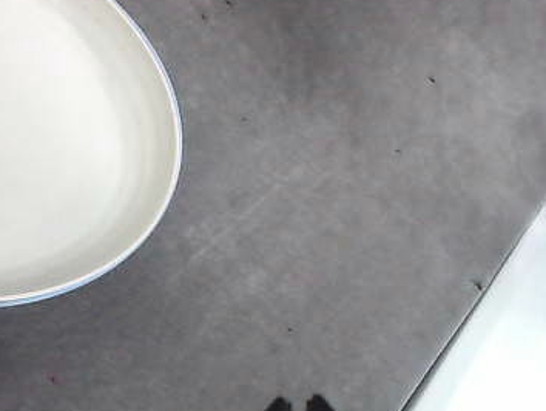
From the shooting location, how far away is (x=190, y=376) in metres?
0.349

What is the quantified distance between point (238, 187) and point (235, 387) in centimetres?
11.6

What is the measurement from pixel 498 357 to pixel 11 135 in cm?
32.0

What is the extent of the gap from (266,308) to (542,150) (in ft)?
0.970

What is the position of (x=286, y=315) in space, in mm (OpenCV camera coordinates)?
(7, 62, 389)

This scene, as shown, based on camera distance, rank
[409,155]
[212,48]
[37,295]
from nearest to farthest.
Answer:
[37,295] → [212,48] → [409,155]

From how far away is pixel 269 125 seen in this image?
438 millimetres

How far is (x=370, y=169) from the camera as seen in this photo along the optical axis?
0.463 m

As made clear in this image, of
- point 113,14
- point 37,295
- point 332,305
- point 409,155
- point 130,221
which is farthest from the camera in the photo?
point 409,155

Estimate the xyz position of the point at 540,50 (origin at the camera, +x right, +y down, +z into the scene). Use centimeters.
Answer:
(23.3, -13.4, 61.2)

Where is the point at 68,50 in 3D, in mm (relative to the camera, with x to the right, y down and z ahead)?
(-100, -75, 353)

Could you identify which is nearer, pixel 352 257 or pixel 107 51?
pixel 107 51

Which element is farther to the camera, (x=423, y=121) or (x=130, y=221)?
(x=423, y=121)

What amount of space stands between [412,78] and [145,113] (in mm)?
243

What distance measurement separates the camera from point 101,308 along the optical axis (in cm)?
34.2

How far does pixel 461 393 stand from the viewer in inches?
16.67

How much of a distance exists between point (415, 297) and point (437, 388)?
57 millimetres

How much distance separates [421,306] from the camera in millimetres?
434

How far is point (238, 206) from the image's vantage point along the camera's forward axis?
40.4cm

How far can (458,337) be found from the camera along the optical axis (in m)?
0.441

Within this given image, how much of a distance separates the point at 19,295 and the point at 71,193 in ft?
0.235

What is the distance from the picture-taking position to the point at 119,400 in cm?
32.8
